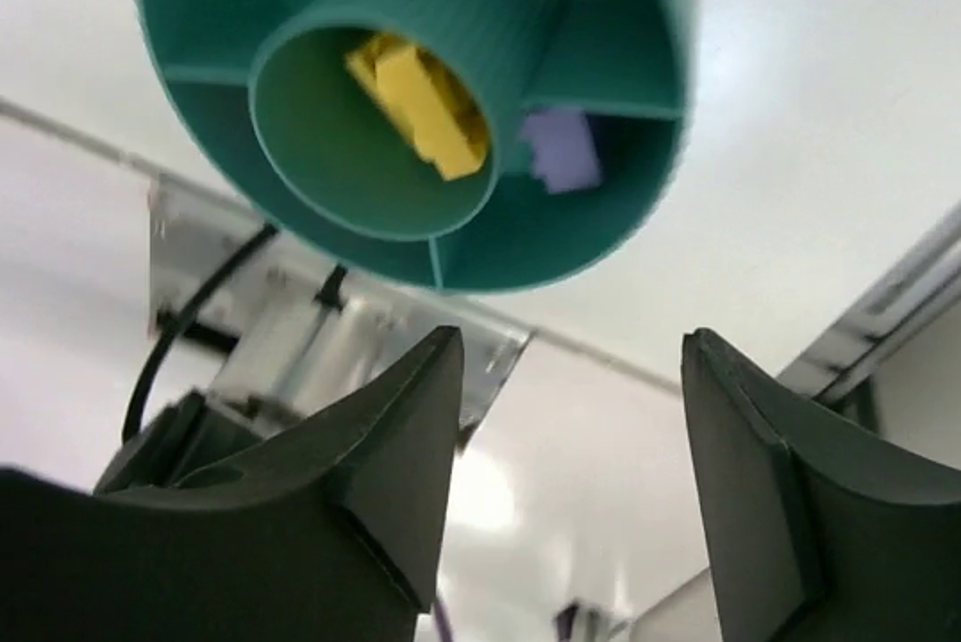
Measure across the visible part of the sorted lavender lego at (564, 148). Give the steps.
True size ≈ 2.1 cm
Edges: (532, 157), (593, 142)
Apparent size = √((593 − 532)² + (157 − 142)²) = 63 px
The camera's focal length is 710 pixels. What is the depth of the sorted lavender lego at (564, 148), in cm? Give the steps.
Depth = focal length × true size / apparent size = 710 × 2.1 / 63 = 23.7 cm
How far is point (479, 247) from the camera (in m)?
0.245
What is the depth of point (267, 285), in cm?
34.4
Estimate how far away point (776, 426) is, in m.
0.090
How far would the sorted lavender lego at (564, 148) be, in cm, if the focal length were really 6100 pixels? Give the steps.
Depth = focal length × true size / apparent size = 6100 × 2.1 / 63 = 203.3 cm
